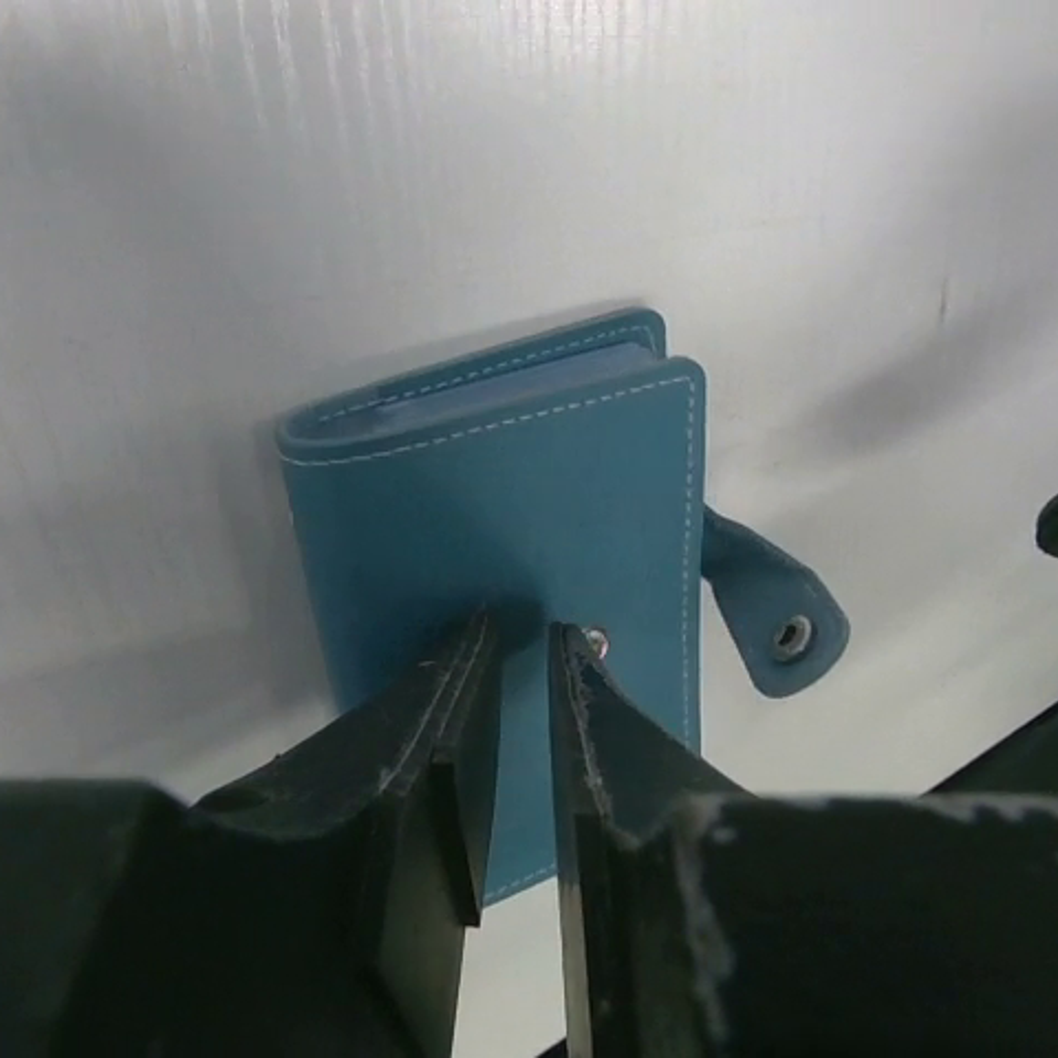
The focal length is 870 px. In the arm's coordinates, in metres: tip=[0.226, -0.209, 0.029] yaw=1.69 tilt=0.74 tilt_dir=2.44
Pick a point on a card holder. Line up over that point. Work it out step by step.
Card holder: pixel (519, 479)
Going straight down, the gripper lands at: (497, 623)
Gap right in the image ≈ 0.003 m
Gap up in the image ≈ 0.027 m
Image right, in the arm's axes = (cos(yaw), sin(yaw)) = (cos(1.69), sin(1.69)) = (-0.119, 0.993)
Image up, in the arm's axes = (-sin(yaw), cos(yaw)) = (-0.993, -0.119)
Move = gap right × image right + gap up × image up = 0.003 × (-0.119, 0.993) + 0.027 × (-0.993, -0.119) = (-0.027, 0.000) m
New position = tip + move = (0.226, -0.209) + (-0.027, 0.000) = (0.199, -0.209) m
Distance to move = √((-0.027)² + 0.000²) = 0.027 m
Lined up already (within 0.02 m)? 0.027 ≥ 0.02, so no
